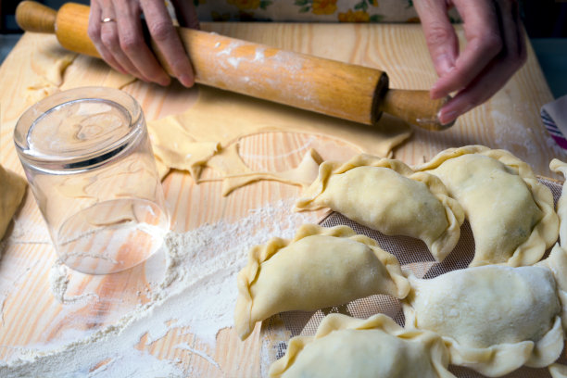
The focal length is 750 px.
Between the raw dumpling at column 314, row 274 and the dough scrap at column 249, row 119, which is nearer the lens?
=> the raw dumpling
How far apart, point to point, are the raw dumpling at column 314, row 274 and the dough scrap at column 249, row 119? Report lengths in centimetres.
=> roughly 21.1cm
